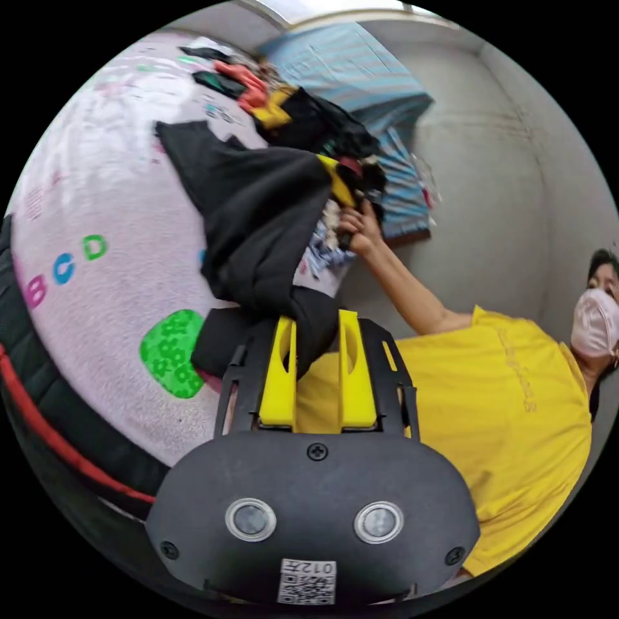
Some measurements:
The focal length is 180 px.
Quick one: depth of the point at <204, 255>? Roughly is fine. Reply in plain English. In camera coordinates, the point at <204, 255> has a depth of 29 cm.
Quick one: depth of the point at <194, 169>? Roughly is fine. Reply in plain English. In camera coordinates, the point at <194, 169> has a depth of 27 cm.
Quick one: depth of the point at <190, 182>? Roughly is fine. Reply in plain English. In camera coordinates, the point at <190, 182> has a depth of 27 cm.
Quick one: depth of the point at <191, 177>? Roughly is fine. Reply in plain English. In camera coordinates, the point at <191, 177> has a depth of 27 cm.
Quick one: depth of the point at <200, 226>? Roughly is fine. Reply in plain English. In camera coordinates, the point at <200, 226> has a depth of 29 cm.
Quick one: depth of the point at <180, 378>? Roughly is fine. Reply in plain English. In camera coordinates, the point at <180, 378> has a depth of 21 cm.
